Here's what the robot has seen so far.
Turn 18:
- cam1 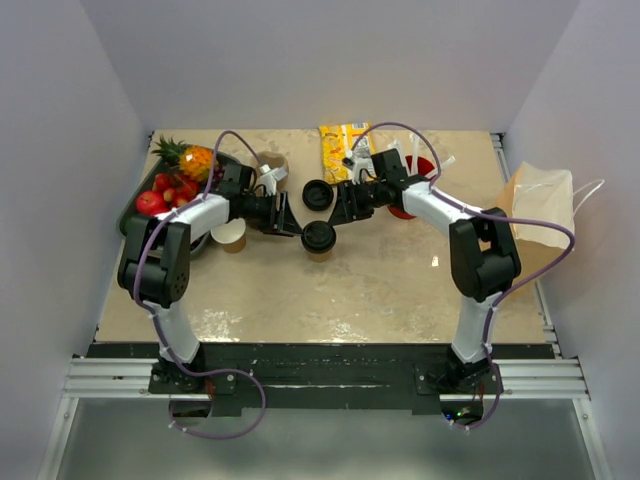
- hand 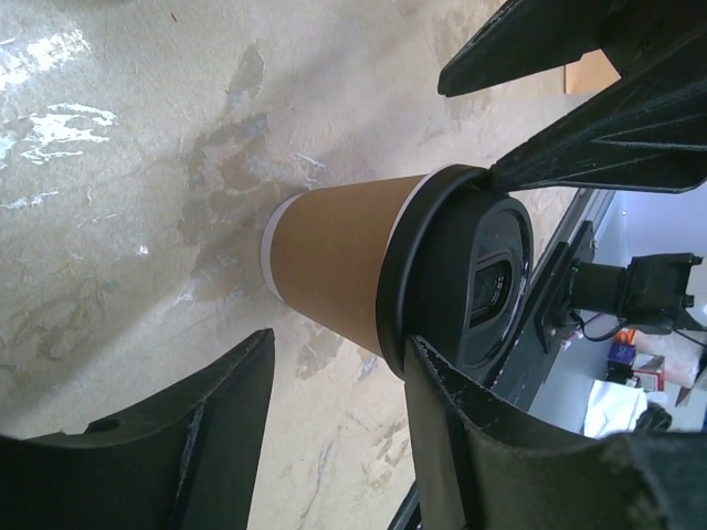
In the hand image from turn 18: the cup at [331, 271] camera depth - 0.167 m
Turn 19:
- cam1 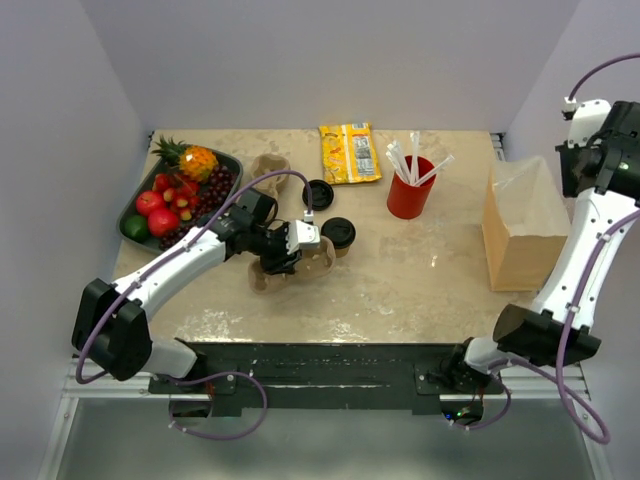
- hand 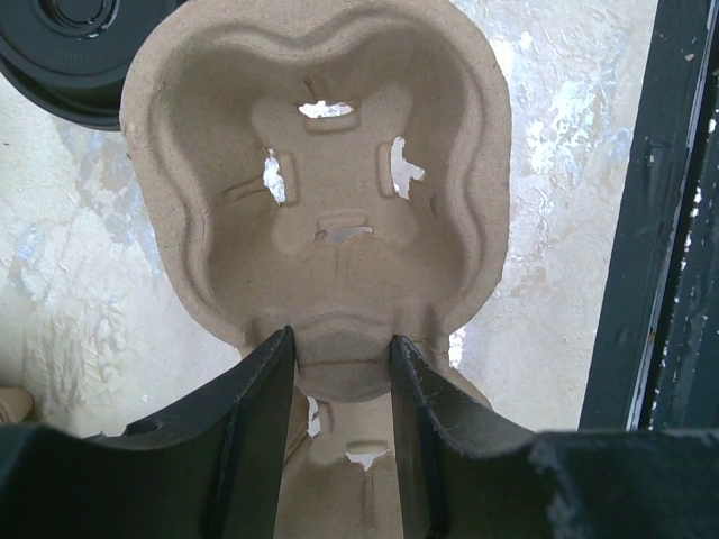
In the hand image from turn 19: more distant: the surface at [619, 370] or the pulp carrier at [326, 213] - the surface at [619, 370]
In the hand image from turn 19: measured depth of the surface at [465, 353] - 0.265 m
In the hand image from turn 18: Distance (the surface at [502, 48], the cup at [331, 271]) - 0.112 m
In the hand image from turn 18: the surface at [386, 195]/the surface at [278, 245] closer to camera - the surface at [386, 195]
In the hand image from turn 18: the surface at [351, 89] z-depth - 0.242 m
